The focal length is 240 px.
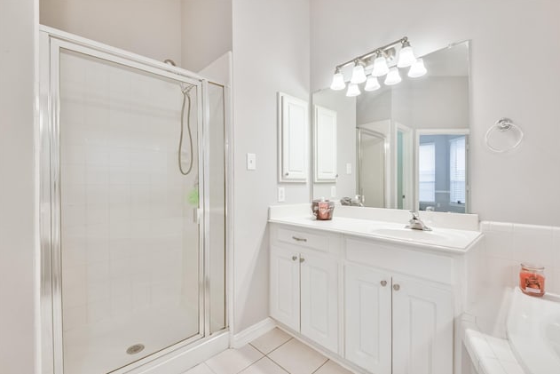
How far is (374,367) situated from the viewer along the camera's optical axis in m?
1.26

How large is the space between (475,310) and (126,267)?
226 centimetres

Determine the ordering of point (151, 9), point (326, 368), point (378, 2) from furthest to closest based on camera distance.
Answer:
point (151, 9) > point (378, 2) > point (326, 368)

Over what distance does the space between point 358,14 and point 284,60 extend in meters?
0.68

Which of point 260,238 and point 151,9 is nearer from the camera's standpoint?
point 260,238

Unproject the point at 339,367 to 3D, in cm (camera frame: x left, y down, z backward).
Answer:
(-36, 110, -147)

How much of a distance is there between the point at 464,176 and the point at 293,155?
119cm

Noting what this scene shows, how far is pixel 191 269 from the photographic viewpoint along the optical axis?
6.02ft

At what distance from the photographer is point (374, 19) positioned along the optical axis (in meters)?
1.83

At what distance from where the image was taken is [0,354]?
32cm

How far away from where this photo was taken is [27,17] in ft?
1.14

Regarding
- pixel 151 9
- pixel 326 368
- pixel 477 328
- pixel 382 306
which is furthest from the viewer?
pixel 151 9

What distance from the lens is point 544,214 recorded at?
3.97ft

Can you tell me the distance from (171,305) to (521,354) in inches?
79.7

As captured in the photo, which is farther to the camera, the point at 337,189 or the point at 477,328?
the point at 337,189

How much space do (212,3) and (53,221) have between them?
6.16 feet

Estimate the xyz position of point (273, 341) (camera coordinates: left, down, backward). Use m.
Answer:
(0.05, 1.11, -1.73)

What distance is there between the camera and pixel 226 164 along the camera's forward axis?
170 centimetres

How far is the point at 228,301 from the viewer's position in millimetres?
1700

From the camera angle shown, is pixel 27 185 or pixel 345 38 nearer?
pixel 27 185

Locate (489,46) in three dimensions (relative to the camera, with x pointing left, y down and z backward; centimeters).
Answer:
(-117, -78, -134)

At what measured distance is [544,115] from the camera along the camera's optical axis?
120 cm

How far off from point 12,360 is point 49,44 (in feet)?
4.53
